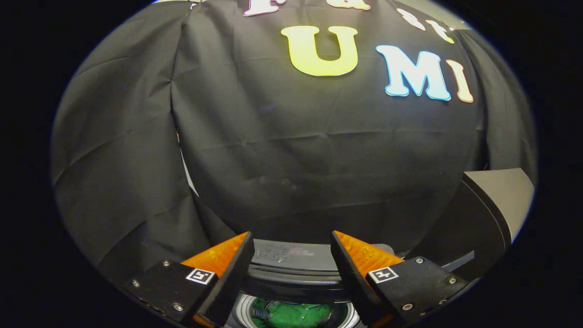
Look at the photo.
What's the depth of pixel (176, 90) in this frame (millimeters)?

471 mm

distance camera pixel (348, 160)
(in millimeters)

667 mm

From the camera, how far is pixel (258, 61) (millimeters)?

536 mm

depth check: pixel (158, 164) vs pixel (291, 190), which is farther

Pixel (291, 190)

